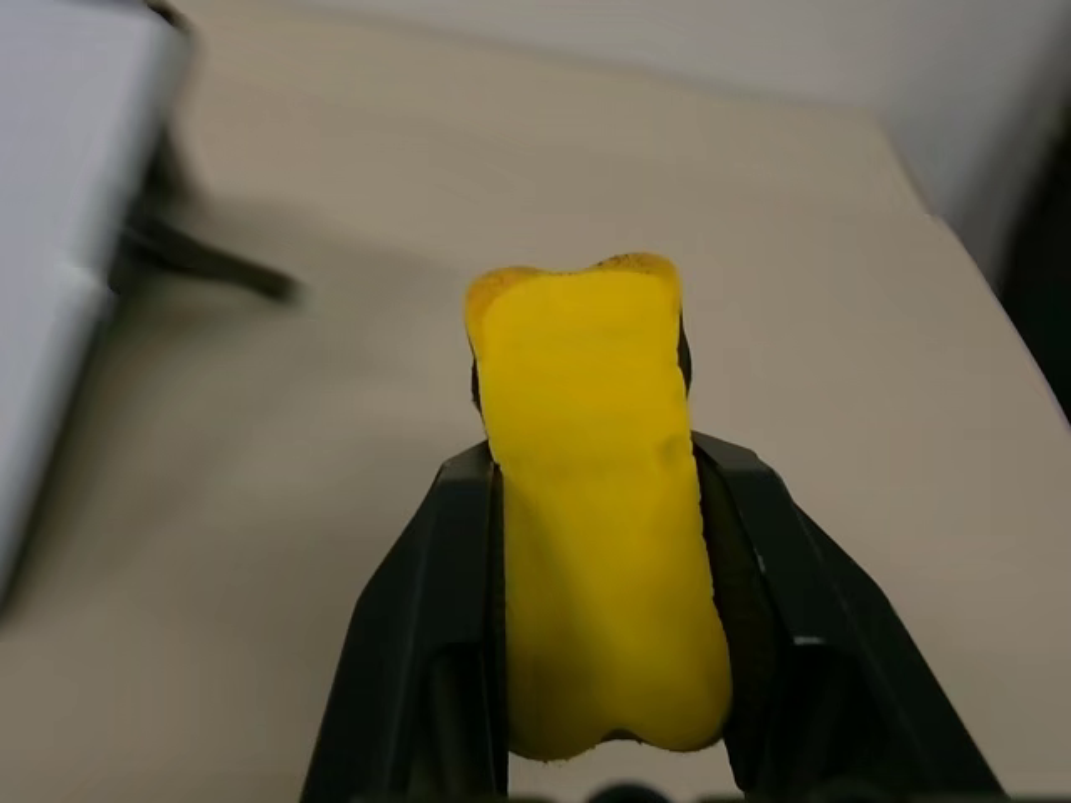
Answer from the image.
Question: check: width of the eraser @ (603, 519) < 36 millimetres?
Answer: yes

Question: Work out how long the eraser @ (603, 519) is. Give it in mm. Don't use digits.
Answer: fifty-eight millimetres

